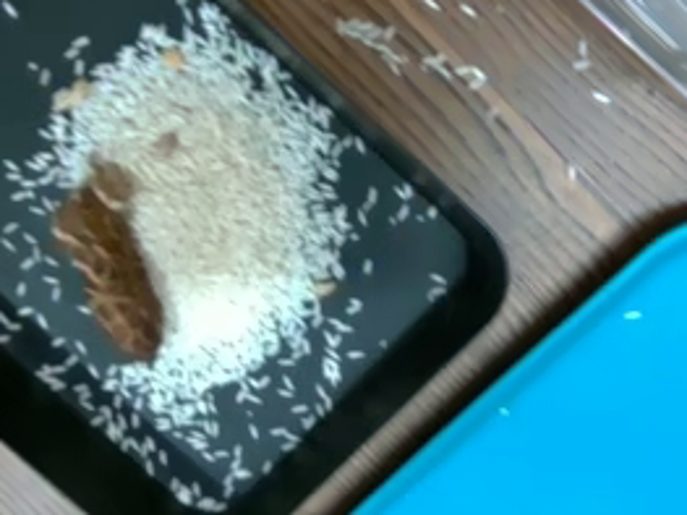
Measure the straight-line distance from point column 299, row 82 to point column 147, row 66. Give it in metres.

0.058

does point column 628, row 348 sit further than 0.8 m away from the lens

No.

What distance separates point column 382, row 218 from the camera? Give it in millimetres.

333

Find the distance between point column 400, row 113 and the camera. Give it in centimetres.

32.8

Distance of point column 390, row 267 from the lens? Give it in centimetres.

33.7

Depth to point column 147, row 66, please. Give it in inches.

12.7

